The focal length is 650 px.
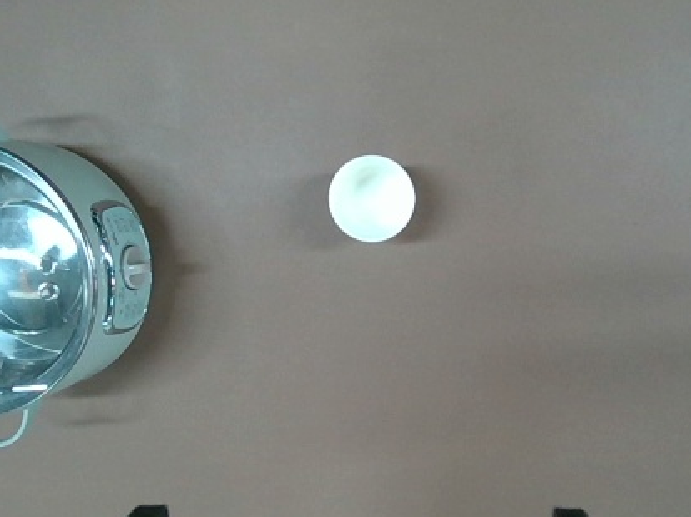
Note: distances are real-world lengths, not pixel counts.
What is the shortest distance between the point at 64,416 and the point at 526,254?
528 millimetres

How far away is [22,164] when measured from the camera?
1.838ft

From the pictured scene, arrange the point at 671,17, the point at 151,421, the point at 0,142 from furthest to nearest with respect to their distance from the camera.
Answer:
the point at 151,421 → the point at 671,17 → the point at 0,142

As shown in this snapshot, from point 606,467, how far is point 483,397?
0.156 meters

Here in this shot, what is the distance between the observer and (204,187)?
68.6 cm

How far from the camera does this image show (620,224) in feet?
2.107

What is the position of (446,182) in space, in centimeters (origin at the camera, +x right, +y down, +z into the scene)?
(10.3, -7.7, 65.8)

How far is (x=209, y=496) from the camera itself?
713 mm

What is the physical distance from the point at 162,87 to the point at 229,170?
0.348 feet

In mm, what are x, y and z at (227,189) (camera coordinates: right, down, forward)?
(-119, -70, 683)

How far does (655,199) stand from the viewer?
63.6cm

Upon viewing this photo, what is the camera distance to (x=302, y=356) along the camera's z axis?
689 millimetres

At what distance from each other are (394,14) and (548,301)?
0.327m

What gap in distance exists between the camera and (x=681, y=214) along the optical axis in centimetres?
63.4

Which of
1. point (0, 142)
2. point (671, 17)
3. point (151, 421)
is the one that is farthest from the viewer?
point (151, 421)

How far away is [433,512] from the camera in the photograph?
0.688 metres

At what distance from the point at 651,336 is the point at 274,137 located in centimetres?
44.1

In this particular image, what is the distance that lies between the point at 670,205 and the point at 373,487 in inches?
16.99

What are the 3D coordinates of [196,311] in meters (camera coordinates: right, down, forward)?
(-0.157, 0.057, 0.698)

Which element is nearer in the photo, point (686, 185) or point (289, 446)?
point (686, 185)

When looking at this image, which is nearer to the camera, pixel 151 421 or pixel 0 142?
pixel 0 142

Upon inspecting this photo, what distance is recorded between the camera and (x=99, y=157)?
0.695 m

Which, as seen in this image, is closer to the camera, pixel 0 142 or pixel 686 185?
pixel 0 142
